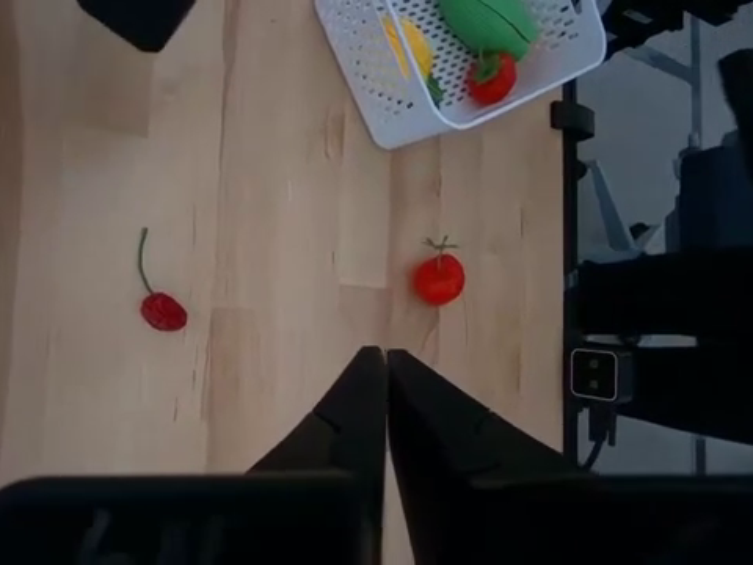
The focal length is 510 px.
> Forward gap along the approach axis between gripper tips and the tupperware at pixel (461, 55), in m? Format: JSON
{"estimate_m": 0.367}
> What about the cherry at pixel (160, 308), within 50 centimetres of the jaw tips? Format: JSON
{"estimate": true}
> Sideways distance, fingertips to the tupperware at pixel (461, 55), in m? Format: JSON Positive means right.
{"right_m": 0.091}
